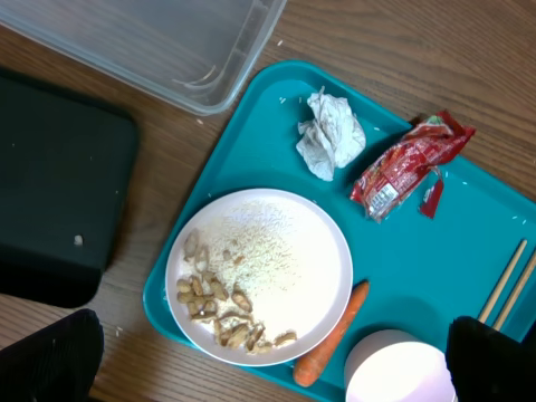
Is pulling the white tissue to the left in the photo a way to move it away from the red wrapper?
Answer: yes
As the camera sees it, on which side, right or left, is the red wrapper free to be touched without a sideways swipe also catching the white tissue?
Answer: right
